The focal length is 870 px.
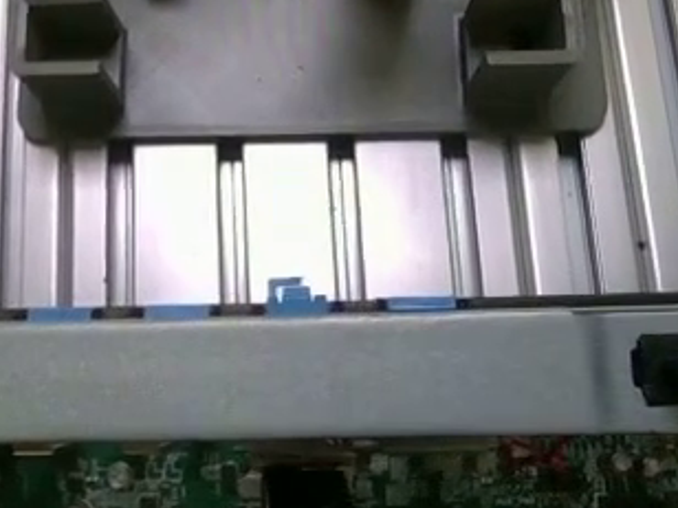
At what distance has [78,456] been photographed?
0.876 ft

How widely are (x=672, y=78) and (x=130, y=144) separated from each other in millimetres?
197

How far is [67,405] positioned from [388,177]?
202 mm

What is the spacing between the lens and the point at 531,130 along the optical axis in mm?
310

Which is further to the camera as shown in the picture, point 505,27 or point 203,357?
point 505,27

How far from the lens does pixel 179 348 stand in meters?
0.121

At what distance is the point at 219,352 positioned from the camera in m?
0.122

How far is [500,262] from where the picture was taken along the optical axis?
30.5cm

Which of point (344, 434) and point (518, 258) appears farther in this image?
point (518, 258)

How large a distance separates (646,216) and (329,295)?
112 millimetres

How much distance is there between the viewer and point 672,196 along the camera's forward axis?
0.313 m

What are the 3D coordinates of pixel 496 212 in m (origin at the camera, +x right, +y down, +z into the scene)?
(0.054, -0.015, 0.308)

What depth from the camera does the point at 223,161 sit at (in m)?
0.307

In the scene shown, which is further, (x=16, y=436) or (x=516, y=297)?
(x=516, y=297)

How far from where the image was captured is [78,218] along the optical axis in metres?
0.298

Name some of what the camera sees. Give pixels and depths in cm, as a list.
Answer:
- motherboard (635,506): 27.1 cm
- case wall (192,370): 12.1 cm

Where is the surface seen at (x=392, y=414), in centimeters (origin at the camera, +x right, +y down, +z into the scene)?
(0.7, 2.2, 12.2)

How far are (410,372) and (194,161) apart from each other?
197 mm
